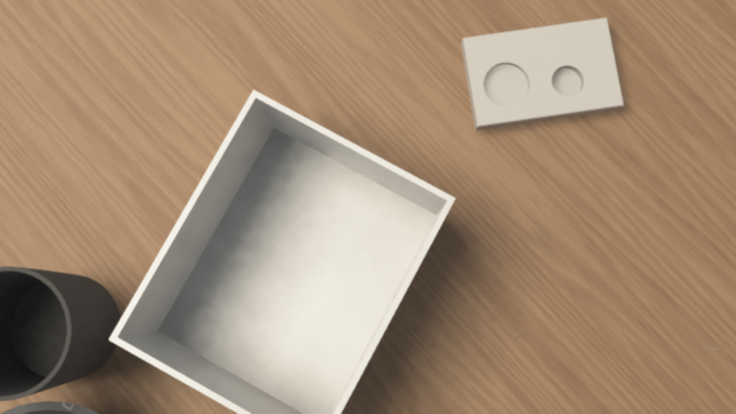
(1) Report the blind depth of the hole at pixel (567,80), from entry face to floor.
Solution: Approx. 0.6 cm.
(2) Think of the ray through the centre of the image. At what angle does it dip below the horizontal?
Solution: Approx. 84°.
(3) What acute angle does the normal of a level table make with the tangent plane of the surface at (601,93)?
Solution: Approx. 90°.
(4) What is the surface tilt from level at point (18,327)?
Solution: Approx. 0°.
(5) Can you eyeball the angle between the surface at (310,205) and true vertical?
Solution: Approx. 90°.
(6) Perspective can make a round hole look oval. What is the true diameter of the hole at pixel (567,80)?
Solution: Approx. 1.6 cm.
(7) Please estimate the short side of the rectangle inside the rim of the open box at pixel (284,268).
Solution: Approx. 9.1 cm.
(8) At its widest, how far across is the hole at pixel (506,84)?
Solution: Approx. 2.3 cm.
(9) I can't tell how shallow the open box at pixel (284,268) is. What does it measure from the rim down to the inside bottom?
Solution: Approx. 6.2 cm.
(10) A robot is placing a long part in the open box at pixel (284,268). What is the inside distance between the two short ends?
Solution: Approx. 11.3 cm.
